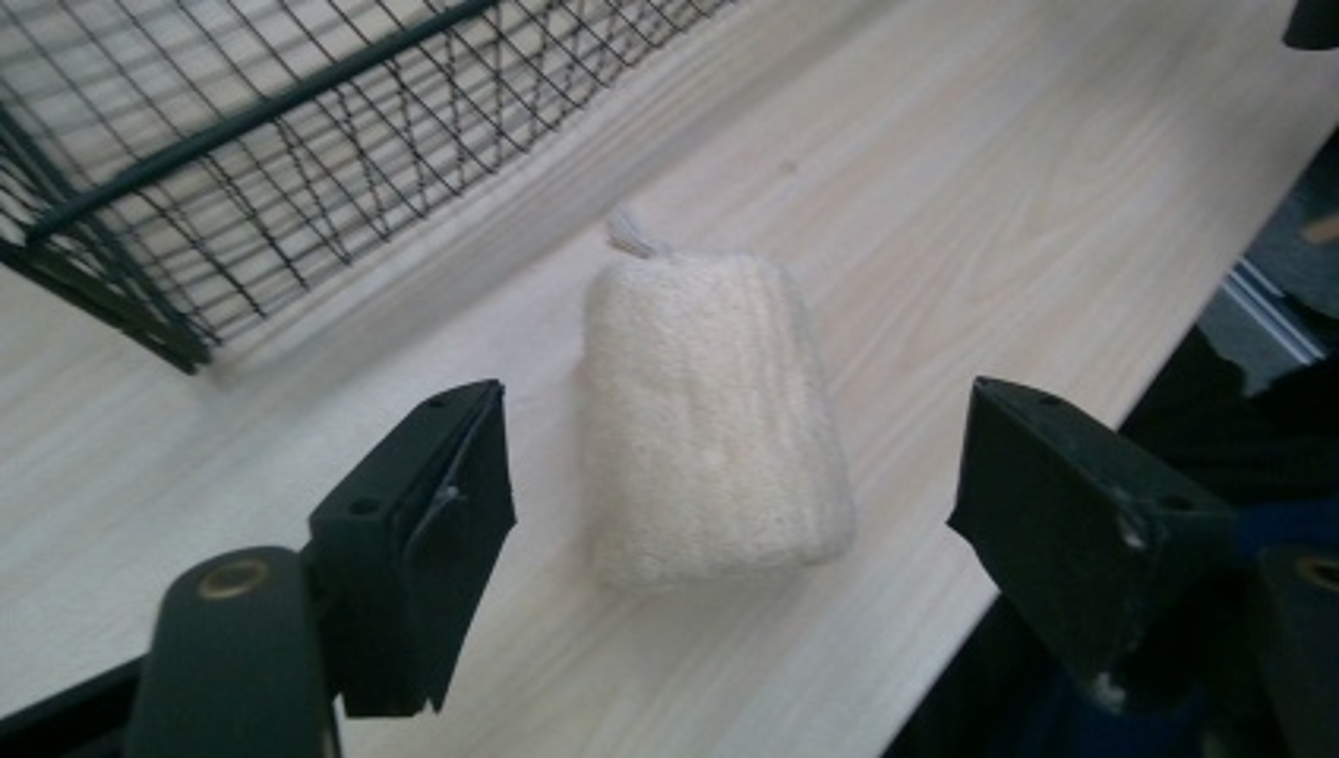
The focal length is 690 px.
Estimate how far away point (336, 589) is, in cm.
6.7
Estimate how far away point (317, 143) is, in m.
0.209
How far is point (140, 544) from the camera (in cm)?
17.3
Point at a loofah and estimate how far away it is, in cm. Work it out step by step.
Position in the image: (712, 421)
Edges: (708, 258), (726, 577)
Span in the image = sqrt((726 - 708)**2 + (577 - 258)**2) = 320 px
Physical span ~ 7.4 cm
Depth = focal length * physical span / span in the image = 690 * 7.4 / 320 = 16.0 cm
